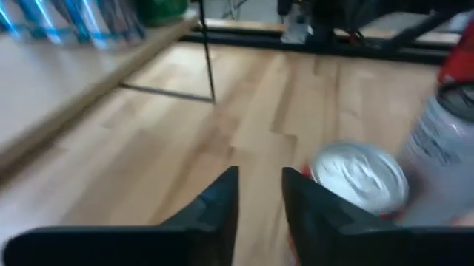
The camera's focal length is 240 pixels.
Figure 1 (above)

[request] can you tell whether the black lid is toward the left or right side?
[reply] right
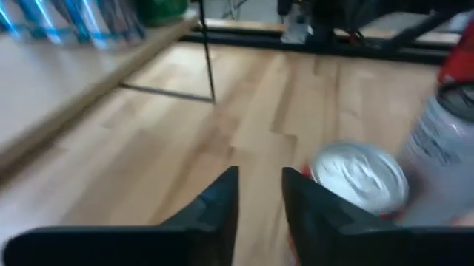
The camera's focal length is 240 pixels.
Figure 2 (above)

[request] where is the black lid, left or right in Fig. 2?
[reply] right
